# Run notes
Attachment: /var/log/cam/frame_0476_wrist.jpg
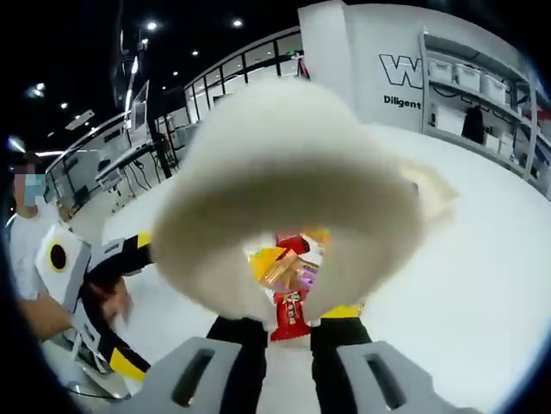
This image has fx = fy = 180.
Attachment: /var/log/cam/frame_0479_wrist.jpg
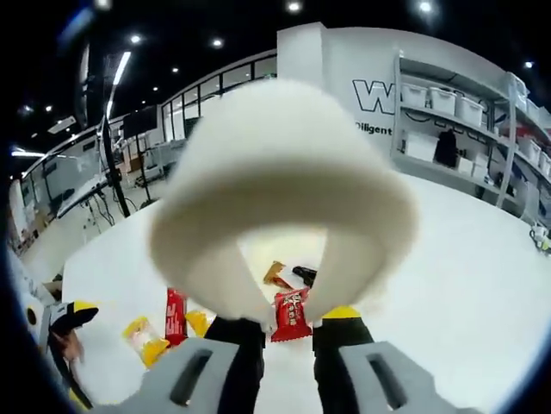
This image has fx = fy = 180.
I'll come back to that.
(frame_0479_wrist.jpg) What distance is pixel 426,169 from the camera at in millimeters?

About 1525 millimeters.

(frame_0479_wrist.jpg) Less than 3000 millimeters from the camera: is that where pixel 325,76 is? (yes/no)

Yes.

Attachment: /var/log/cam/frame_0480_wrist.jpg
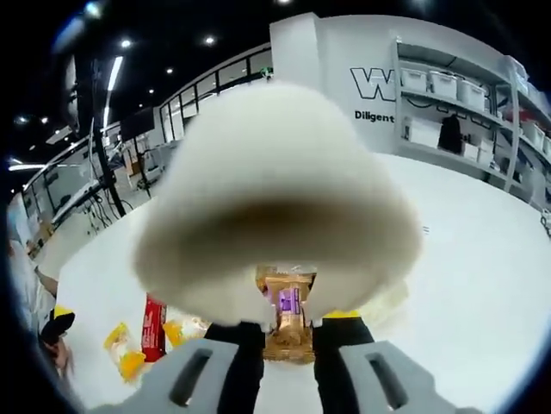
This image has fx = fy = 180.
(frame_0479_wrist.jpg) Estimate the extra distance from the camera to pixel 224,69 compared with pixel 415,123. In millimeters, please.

About 1277 millimeters.

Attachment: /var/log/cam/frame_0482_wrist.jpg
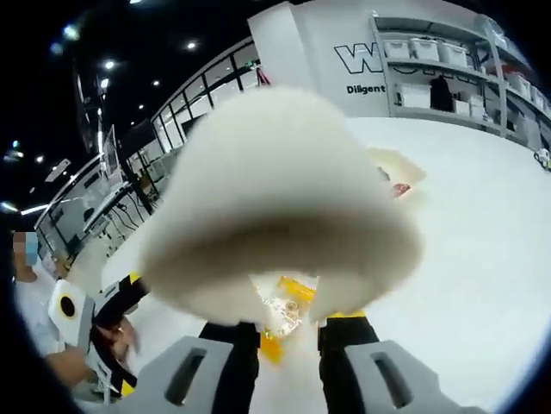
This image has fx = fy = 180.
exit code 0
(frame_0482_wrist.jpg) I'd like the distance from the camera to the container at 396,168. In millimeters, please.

About 273 millimeters.

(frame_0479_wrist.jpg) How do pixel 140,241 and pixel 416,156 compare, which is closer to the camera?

Pixel 140,241.

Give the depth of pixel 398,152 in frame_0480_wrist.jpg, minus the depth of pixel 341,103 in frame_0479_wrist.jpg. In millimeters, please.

-396 millimeters.

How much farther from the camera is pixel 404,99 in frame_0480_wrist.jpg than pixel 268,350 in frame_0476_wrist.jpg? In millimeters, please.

1394 millimeters.

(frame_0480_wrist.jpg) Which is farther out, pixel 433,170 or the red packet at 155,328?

Pixel 433,170.

